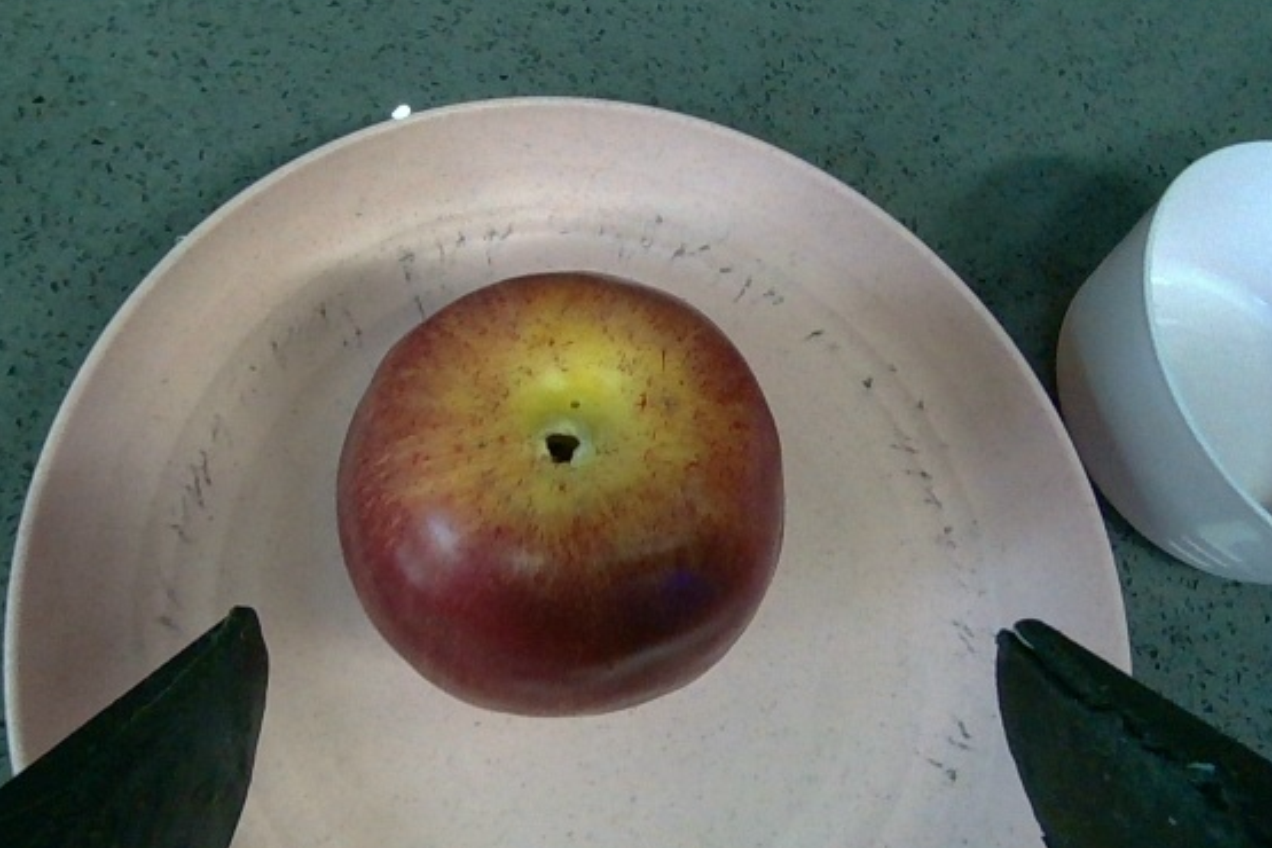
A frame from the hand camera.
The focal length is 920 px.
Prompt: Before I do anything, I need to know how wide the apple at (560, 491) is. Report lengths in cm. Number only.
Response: 7.1

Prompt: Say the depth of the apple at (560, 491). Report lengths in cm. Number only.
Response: 12.9

